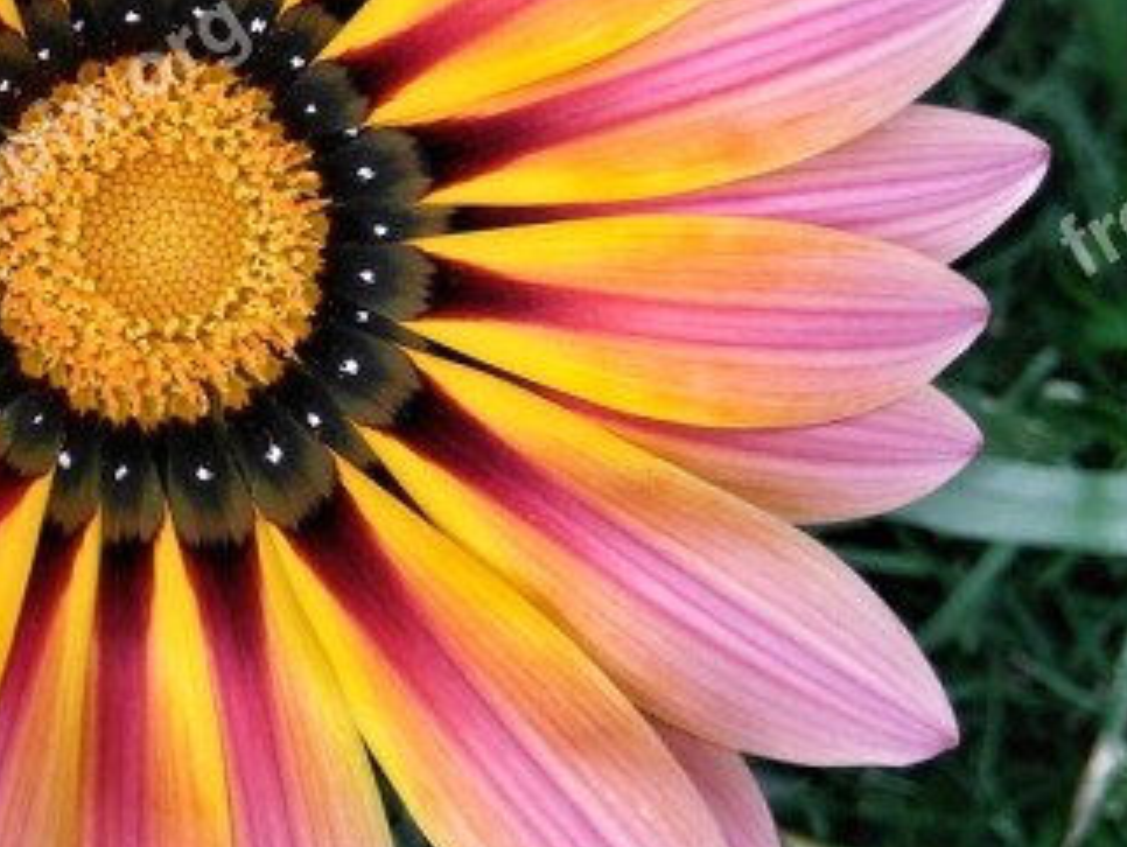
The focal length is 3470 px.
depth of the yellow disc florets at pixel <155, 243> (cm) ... 16.1
